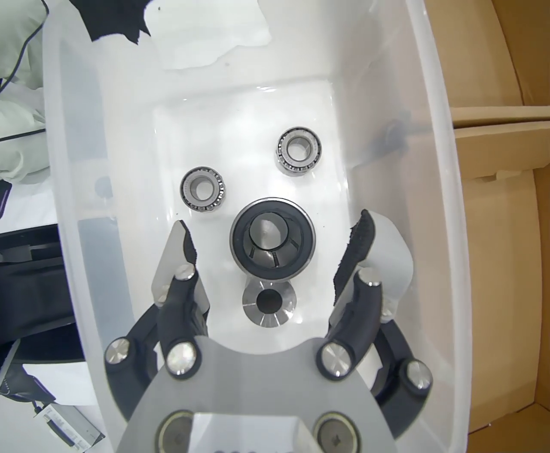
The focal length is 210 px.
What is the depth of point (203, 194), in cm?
18.3
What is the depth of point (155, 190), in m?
0.19
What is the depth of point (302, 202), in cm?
18.8
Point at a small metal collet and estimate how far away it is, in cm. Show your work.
Position in the image: (269, 301)
Endpoints: (242, 301), (295, 306)
Span in pixels = √((295 − 242)² + (306 − 301)²) = 53 px
True span ≈ 3.7 cm
Distance from the camera = focal length × true span ÷ span in pixels = 210 × 3.7 ÷ 53 = 14.7 cm
